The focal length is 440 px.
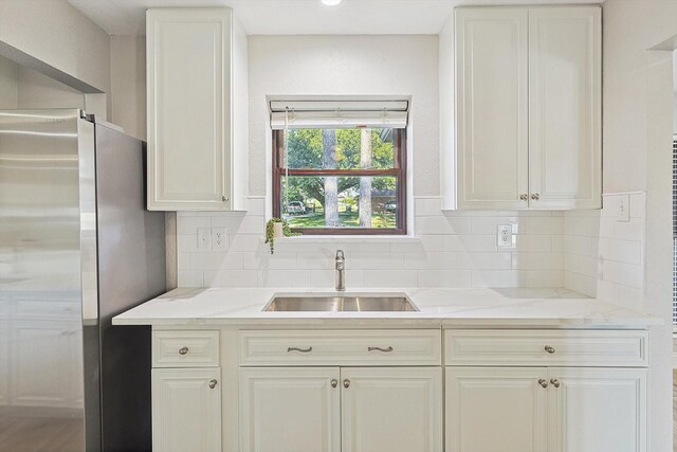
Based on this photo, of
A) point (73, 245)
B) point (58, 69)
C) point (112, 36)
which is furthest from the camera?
point (112, 36)

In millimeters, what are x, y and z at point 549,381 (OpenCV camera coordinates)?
(892, 657, 1863)

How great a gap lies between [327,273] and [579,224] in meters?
1.39

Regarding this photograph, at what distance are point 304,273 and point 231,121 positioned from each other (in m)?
0.93

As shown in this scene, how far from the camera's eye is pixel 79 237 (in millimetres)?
1690

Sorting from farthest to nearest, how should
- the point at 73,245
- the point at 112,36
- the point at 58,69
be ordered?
1. the point at 112,36
2. the point at 58,69
3. the point at 73,245

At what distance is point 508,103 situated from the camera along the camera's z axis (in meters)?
2.17

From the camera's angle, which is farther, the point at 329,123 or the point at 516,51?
the point at 329,123

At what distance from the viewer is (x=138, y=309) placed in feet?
6.53

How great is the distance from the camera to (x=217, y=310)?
197 centimetres

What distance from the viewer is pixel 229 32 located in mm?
2189

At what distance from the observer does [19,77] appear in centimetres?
246

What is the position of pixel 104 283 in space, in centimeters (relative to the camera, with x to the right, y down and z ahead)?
(-98, 24, 185)

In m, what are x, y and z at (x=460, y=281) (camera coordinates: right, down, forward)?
(0.70, 0.32, 2.54)

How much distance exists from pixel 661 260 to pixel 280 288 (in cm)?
183

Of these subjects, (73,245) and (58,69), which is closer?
(73,245)

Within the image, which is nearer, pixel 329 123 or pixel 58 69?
pixel 58 69

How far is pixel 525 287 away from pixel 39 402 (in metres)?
2.40

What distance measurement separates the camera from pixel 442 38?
244cm

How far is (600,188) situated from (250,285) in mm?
1911

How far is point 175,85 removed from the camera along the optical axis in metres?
2.18

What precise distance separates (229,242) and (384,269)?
91 cm

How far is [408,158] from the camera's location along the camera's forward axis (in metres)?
2.64
